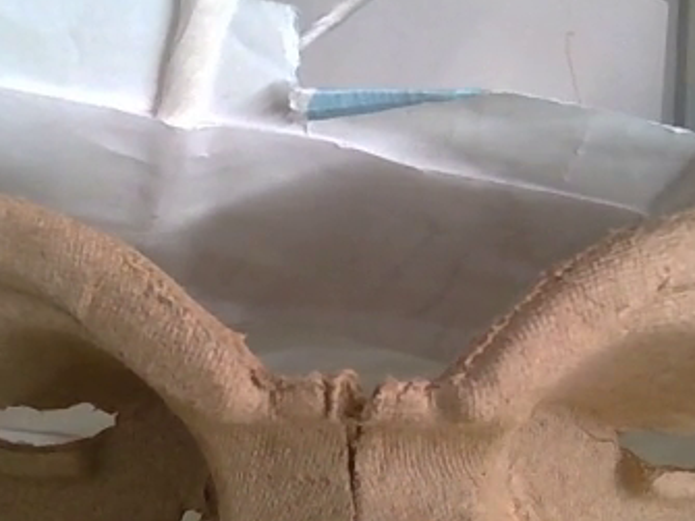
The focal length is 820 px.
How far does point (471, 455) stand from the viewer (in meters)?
0.073

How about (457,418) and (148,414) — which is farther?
(148,414)

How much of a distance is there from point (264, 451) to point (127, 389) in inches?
1.44

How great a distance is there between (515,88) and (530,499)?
40.6 cm

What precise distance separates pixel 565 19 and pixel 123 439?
474 mm

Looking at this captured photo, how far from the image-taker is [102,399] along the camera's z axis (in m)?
0.106

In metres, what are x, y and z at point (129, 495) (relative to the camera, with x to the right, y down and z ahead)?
(-0.028, 0.030, 0.104)

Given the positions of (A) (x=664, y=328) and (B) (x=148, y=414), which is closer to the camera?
(A) (x=664, y=328)

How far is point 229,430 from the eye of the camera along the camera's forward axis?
7.3 centimetres

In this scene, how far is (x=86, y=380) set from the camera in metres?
0.101

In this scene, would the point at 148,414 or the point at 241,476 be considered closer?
the point at 241,476

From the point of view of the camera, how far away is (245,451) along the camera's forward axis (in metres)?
0.073

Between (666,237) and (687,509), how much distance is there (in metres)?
0.050

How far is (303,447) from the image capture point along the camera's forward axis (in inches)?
2.84

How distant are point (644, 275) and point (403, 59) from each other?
0.397 metres

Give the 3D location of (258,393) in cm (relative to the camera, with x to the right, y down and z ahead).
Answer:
(-0.8, 1.2, 7.3)

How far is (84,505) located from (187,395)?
0.138 ft

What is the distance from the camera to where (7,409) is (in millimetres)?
110

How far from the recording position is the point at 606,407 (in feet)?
0.328

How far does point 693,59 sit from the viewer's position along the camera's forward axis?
54.6 centimetres

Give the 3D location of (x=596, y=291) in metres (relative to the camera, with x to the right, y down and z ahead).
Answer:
(0.022, 0.003, 0.073)
